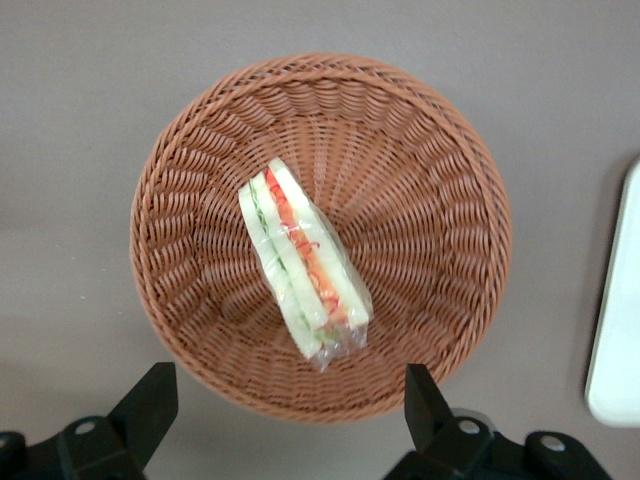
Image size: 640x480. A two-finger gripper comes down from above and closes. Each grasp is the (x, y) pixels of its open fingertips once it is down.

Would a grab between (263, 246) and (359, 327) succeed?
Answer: No

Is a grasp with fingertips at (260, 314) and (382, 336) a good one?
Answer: Yes

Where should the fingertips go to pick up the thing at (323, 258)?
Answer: [[258, 317], [369, 257]]

